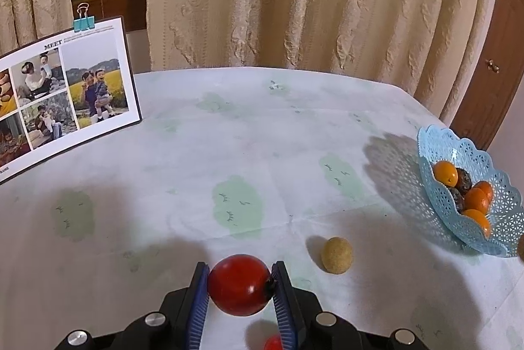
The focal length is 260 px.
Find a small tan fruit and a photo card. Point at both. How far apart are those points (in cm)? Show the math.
Small tan fruit: pixel (336, 254), depth ≈ 18.3 cm
Photo card: pixel (29, 108), depth ≈ 21.5 cm
Gap in the image plane ≈ 34.5 cm
Depth gap = 21.5 - 18.3 = 3.2 cm
Total distance = √(gap in the image plane² + depth gap²) = √(34.5² + 3.2²) = 34.6 cm
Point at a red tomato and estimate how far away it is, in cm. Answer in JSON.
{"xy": [239, 284], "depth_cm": 10.8}
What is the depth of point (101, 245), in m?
0.190
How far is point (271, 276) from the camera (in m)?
0.117
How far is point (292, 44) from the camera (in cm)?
54.2
